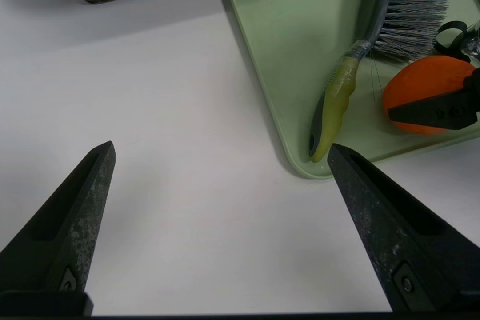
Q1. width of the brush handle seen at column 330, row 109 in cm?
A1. About 2.7 cm

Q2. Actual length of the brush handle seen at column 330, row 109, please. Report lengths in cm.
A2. About 11.7 cm

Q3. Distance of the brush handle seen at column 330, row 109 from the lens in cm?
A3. About 28.5 cm

